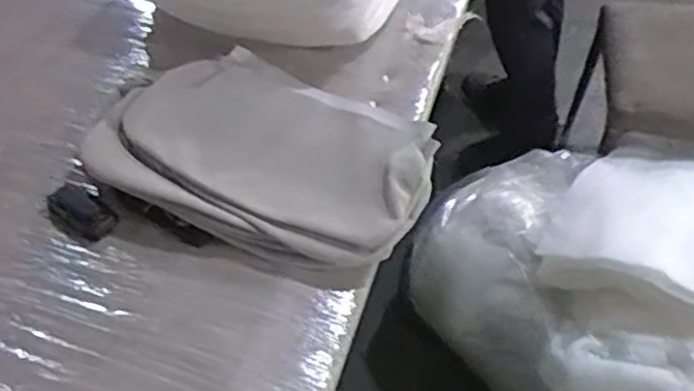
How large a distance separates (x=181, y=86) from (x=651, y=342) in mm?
905

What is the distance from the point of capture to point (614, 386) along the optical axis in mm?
1282

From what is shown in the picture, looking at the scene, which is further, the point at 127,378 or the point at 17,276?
the point at 17,276

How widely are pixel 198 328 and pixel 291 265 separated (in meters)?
0.140

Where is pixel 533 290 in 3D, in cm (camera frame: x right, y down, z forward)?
(36.7, 18.6, 140.9)

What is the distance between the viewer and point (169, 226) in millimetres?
964

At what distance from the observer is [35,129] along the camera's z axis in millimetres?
1082

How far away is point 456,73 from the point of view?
238.9cm

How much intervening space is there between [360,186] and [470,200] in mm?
607

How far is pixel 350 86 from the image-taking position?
3.746 feet

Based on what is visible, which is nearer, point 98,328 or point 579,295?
point 98,328

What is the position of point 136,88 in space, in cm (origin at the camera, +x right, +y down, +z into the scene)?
(-31.8, -16.2, 108.3)

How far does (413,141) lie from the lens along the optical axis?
1000mm

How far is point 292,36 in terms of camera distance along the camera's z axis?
1.196 meters

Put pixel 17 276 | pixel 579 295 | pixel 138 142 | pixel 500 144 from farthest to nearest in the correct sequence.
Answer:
pixel 500 144 → pixel 579 295 → pixel 138 142 → pixel 17 276

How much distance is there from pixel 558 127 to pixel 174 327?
1.516 meters

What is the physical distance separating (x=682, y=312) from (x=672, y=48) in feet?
2.069

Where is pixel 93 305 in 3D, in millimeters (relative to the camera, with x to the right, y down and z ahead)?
(-314, 136, 887)

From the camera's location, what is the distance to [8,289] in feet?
2.917

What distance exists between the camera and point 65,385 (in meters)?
0.809

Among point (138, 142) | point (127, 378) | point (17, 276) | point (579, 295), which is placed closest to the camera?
point (127, 378)

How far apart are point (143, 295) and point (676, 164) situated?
47.76 inches

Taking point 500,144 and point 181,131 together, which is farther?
point 500,144
